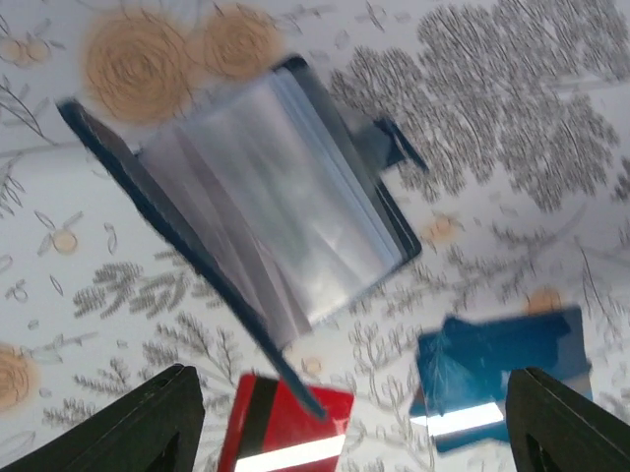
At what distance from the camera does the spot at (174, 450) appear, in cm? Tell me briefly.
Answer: About 8.8 centimetres.
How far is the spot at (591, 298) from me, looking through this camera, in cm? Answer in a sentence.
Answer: Its depth is about 20.3 centimetres.
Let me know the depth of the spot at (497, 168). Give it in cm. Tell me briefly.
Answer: 19.3 centimetres from the camera.
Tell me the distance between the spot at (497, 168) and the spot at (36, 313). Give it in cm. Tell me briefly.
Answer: About 21.1 centimetres.
